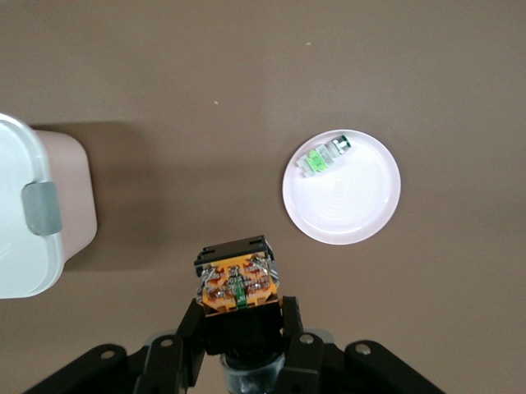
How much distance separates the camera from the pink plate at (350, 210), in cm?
52.1 cm.
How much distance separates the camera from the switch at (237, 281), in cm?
14.9 cm.
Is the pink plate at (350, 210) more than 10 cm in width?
Yes.
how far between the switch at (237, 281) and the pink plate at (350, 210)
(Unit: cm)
40.2 cm.
